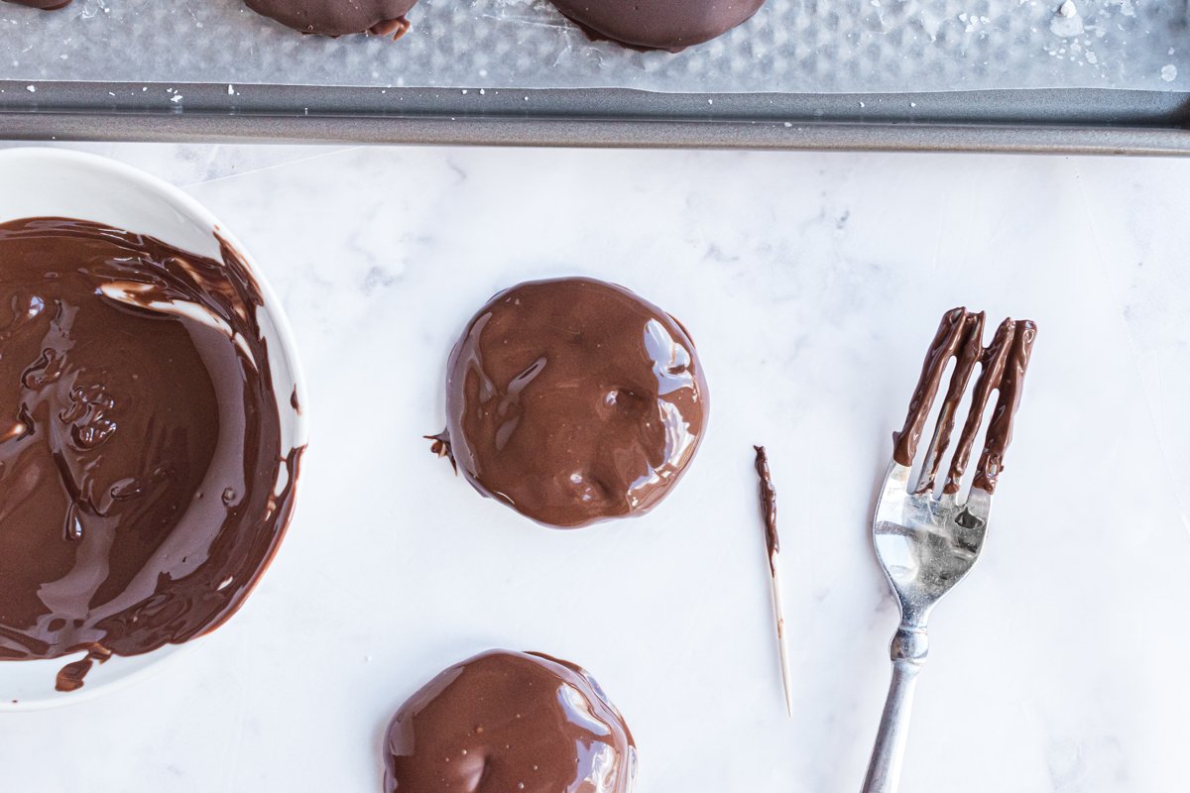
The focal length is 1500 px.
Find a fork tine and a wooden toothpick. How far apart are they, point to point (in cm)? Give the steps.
Fork tine: pixel (952, 399), depth ≈ 35.7 cm
Wooden toothpick: pixel (773, 574), depth ≈ 36.5 cm
Difference in the image plane ≈ 6.0 cm
Depth difference = 36.5 − 35.7 = 0.8 cm
Straight-line distance = √(difference in the image plane² + depth difference²) = √(6.0² + 0.8²) = 6.1 cm
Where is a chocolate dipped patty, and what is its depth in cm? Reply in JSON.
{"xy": [573, 401], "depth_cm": 35.0}
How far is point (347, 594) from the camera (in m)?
0.36
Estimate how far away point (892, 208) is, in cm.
36.9
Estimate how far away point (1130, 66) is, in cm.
36.3
